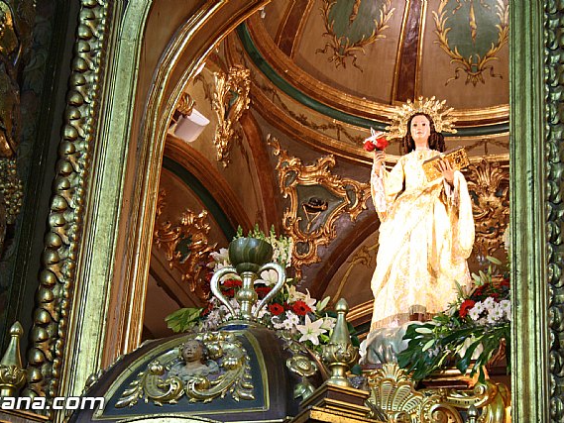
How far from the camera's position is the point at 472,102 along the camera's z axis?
7.17 meters

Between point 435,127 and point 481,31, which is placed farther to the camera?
point 481,31

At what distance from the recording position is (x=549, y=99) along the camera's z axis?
3.28m

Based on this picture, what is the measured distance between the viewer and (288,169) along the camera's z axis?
6825mm

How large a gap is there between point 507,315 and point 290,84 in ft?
11.7

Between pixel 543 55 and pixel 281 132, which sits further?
pixel 281 132

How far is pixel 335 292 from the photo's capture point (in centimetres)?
696

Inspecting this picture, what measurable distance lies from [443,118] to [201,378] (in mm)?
4422

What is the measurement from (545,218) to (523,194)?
4.5 inches

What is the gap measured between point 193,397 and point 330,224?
196 inches

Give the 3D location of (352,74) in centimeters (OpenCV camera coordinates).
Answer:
(43, -84, 708)

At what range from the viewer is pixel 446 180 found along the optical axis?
195 inches

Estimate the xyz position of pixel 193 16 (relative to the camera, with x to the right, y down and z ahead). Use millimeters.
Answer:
(-328, -727, 4291)

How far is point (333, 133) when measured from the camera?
6.94 metres

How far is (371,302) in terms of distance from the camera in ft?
22.5

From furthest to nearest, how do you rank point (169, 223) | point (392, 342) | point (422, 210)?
point (169, 223) → point (422, 210) → point (392, 342)

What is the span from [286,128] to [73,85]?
312 cm

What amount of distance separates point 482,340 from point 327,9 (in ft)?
13.0

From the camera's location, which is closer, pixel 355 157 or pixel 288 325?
pixel 288 325

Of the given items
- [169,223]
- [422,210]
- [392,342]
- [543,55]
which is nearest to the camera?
[543,55]

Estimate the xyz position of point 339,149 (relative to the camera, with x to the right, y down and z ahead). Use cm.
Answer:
(35, -38, 694)

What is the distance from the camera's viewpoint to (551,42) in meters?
3.36

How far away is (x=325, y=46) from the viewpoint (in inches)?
275
